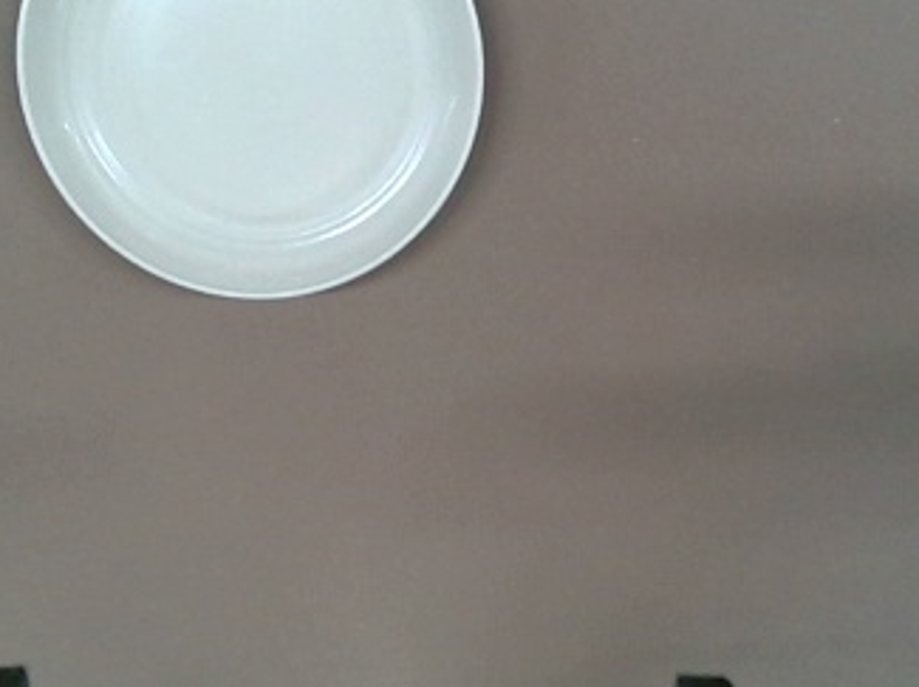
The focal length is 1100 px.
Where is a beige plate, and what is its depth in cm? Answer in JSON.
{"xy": [253, 66], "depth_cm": 48.7}
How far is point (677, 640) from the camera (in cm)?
58.8
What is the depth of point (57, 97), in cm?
47.9
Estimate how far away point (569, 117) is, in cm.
50.3
